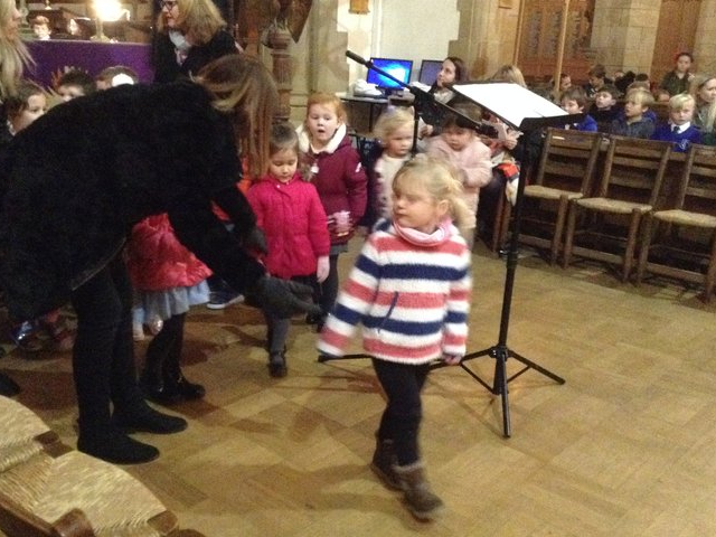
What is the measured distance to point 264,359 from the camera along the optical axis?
10.9ft

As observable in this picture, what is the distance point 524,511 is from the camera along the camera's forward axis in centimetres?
229

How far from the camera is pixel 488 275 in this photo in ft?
15.6

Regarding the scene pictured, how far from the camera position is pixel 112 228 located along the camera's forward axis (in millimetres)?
2038

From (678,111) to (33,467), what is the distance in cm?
506

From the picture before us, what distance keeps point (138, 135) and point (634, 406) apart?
224cm

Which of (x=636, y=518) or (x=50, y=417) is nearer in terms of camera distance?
(x=636, y=518)

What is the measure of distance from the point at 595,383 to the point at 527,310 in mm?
924

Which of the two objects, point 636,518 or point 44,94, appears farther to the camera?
point 44,94

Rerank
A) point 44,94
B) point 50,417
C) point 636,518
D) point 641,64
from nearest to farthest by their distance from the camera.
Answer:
1. point 636,518
2. point 50,417
3. point 44,94
4. point 641,64

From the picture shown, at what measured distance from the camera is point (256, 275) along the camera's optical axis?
193 centimetres

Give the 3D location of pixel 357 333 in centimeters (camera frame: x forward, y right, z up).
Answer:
(372, 0, -33)

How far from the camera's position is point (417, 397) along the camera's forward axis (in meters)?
2.22

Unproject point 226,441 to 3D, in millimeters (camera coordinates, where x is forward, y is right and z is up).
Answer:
(2611, -463, -609)

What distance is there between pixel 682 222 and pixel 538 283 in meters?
0.92

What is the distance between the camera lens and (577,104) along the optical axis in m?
5.90

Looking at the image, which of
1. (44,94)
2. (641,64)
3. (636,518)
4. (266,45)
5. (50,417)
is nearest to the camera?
(636,518)

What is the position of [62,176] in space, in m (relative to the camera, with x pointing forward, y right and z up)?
(1.93, -0.77, 0.24)

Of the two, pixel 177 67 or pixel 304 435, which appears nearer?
pixel 304 435

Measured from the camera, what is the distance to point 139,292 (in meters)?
2.77

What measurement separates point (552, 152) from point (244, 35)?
245cm

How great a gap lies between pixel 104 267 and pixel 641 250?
3627 millimetres

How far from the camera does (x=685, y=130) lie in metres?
5.32
